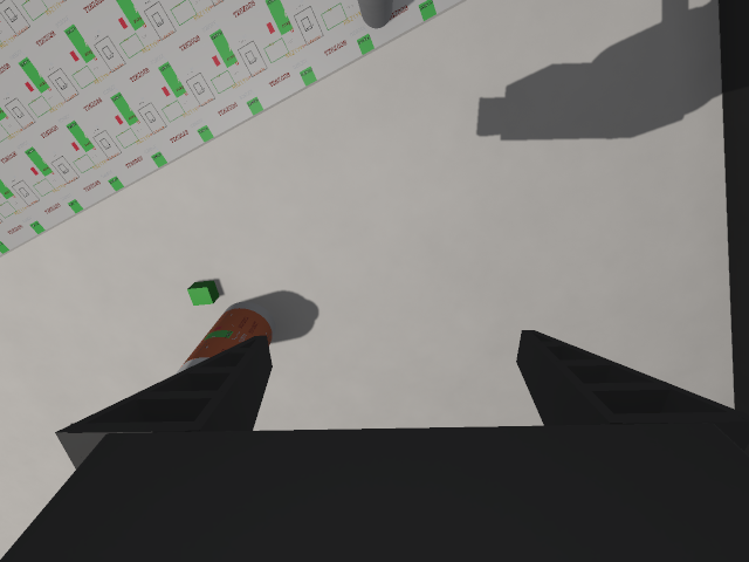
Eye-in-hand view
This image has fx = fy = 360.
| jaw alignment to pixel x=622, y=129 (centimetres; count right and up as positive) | +21.5, +5.5 |
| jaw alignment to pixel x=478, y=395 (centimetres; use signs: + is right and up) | +12.7, -26.2 |
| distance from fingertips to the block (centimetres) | 33.3 |
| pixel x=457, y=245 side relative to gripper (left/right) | right |
